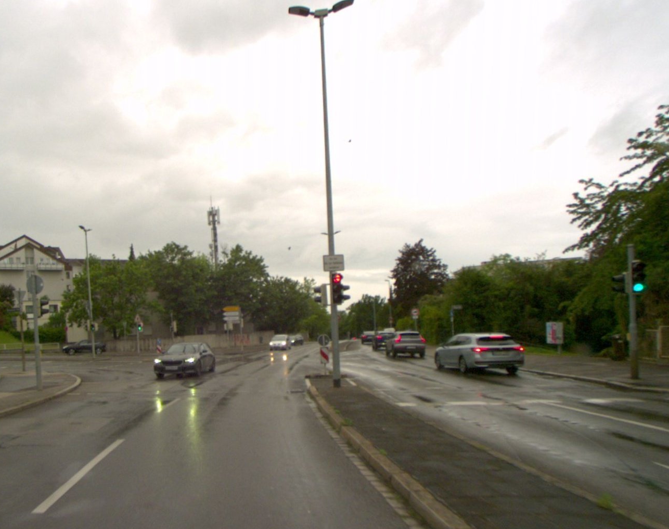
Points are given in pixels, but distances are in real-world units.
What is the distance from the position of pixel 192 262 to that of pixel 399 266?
3657cm

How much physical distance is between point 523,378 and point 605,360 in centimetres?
626

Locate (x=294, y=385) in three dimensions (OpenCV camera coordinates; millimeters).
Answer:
(-1395, 3953, 15481)

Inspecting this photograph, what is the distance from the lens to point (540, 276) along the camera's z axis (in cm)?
4514

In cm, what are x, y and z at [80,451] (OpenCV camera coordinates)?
(-391, 282, 630)

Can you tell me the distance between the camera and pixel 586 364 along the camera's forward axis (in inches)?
820

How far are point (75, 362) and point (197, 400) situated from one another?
25.2m

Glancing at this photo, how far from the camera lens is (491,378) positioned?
17.4 metres

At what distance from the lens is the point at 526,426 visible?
29.7 feet

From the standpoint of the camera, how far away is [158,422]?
28.8ft

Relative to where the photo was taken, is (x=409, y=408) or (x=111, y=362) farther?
(x=111, y=362)

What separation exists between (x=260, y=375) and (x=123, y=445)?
13.2m

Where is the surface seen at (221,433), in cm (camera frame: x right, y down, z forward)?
(-198, 293, 778)

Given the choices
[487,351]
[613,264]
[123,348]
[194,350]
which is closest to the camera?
[487,351]

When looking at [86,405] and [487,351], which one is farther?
[487,351]

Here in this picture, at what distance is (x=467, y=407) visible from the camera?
11172 millimetres

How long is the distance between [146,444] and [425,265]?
75.0m

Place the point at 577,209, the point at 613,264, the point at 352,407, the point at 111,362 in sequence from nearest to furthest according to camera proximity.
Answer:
the point at 352,407
the point at 613,264
the point at 577,209
the point at 111,362

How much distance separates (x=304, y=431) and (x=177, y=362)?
11766mm

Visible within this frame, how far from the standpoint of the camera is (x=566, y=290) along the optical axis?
45336 mm

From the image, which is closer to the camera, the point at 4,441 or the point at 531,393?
the point at 4,441

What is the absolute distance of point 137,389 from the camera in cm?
1486

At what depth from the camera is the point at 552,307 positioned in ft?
157
